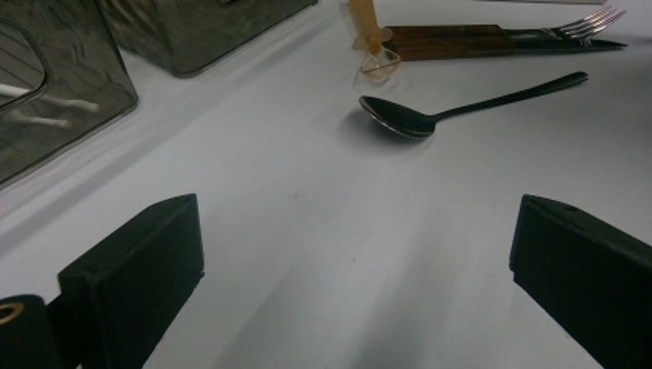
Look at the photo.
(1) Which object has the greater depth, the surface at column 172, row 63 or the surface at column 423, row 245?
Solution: The surface at column 172, row 63.
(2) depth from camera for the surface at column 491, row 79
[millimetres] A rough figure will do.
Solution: Roughly 227 millimeters.
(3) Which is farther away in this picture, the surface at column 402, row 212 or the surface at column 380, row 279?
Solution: The surface at column 402, row 212.
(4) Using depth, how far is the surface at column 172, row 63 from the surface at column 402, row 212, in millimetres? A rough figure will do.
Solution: Roughly 156 millimeters.
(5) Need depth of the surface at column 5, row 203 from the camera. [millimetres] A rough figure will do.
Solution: Roughly 141 millimeters.
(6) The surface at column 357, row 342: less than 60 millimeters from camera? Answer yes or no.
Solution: No.
